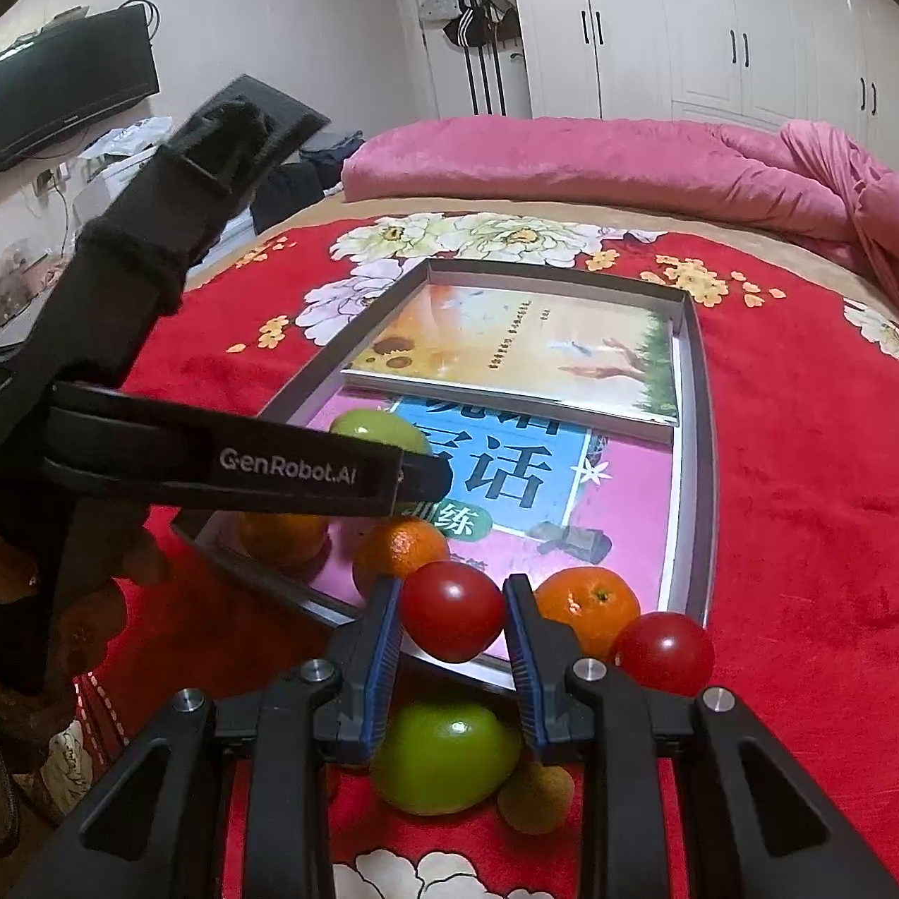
Measured across, the small round red tomato at (450, 604) comes to 27 mm.
The small round red tomato at (450, 604) has a depth from the camera of 103 mm.
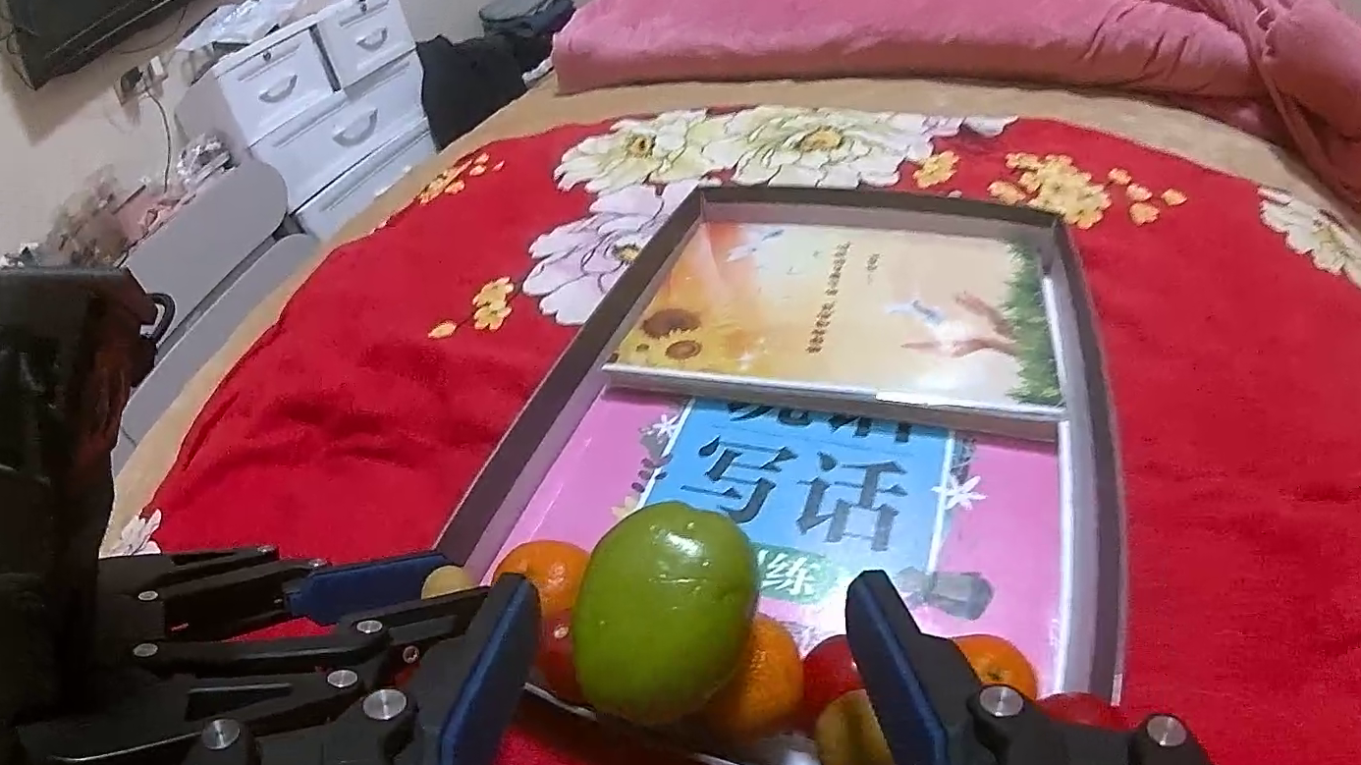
Measured across, the green fruit at (668, 600) comes to 39 mm.
The green fruit at (668, 600) has a depth from the camera of 126 mm.
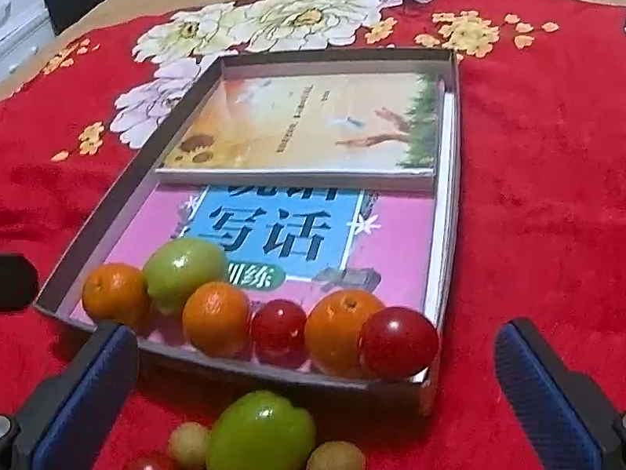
Measured across, the red tomato at (396, 340) comes to 30 mm.
The green apple at (261, 443) has a depth from the camera of 177 mm.
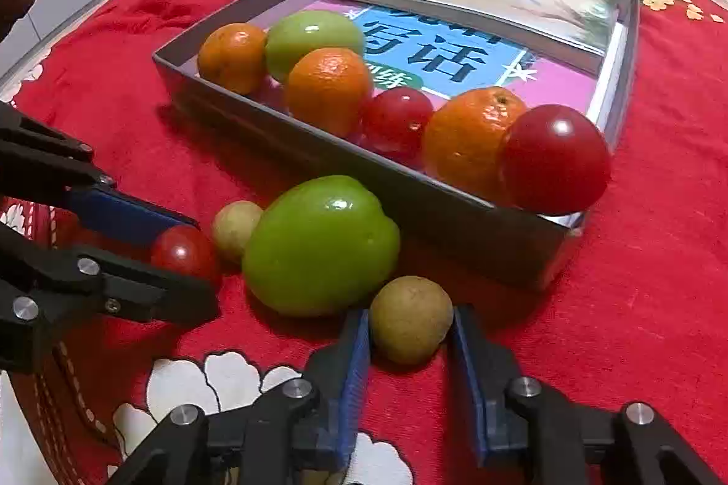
Measured across, the small pale fruit at (412, 308) comes to 24 mm.
The small pale fruit at (412, 308) has a depth from the camera of 106 mm.
